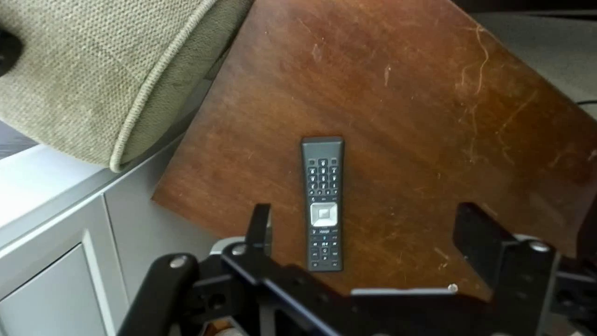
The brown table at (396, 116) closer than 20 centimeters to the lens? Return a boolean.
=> False
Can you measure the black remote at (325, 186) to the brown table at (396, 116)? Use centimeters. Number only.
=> 12.1
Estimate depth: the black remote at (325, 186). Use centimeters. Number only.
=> 43.2
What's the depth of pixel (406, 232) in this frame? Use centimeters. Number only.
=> 47.3
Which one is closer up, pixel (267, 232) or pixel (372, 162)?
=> pixel (267, 232)
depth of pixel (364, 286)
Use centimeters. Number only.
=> 51.3
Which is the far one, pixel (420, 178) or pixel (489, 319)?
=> pixel (420, 178)
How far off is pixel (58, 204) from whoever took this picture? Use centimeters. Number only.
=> 33.7
